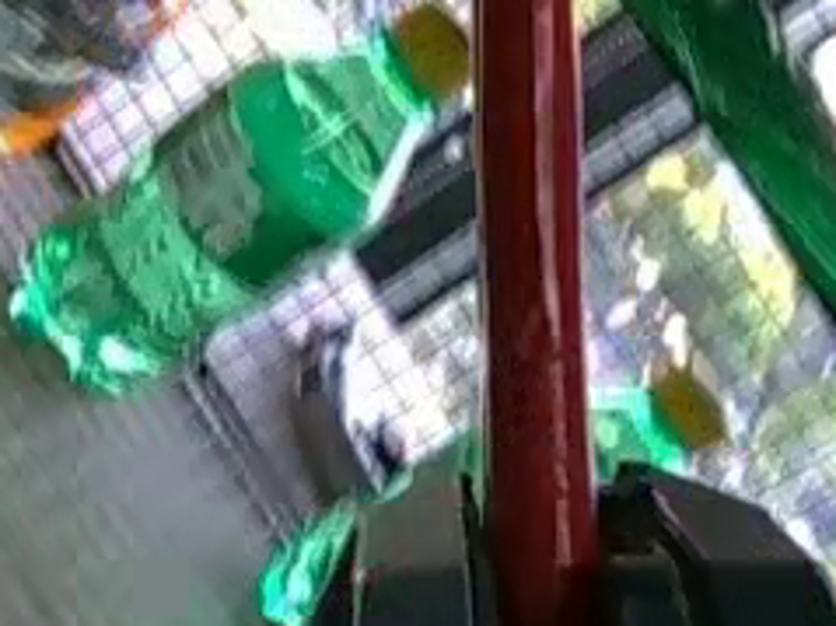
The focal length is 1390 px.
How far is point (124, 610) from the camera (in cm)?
38.5
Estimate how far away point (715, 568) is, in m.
0.077
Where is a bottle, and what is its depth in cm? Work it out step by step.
Pixel: (285, 166)
Endpoints: (189, 111), (302, 263)
Span in pixels = √((302 - 189)² + (263 - 111)²) = 189 px
Actual span ≈ 5.4 cm
Distance = focal length × actual span / span in pixels = 1390 × 5.4 / 189 = 39.7 cm
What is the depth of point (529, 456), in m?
0.080
